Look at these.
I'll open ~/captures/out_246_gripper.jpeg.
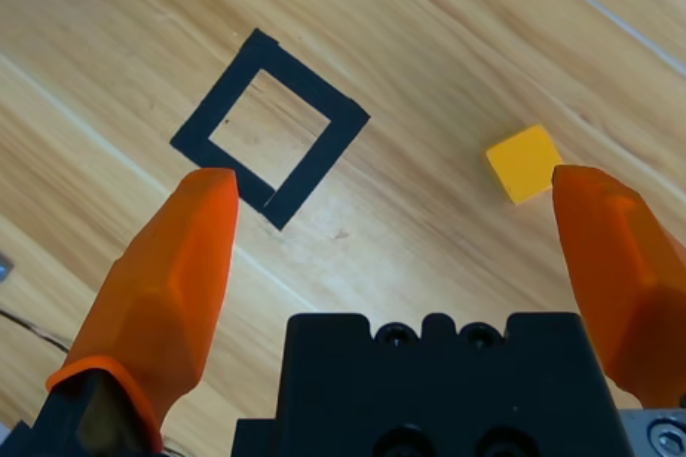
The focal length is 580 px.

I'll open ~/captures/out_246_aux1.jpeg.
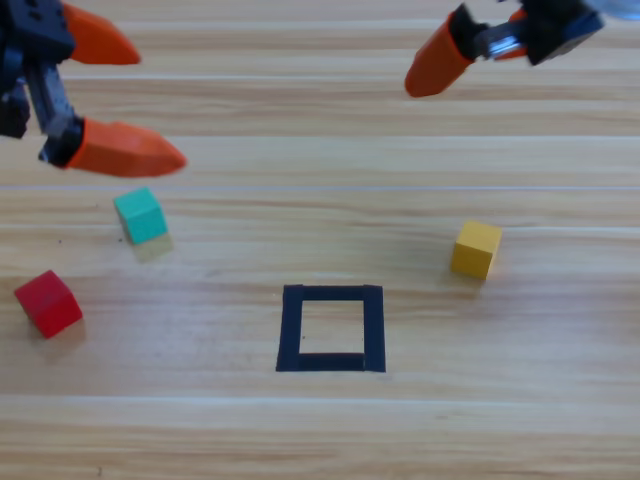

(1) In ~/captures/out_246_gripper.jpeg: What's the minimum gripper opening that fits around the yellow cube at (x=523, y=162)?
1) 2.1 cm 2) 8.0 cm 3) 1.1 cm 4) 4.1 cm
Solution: 4)
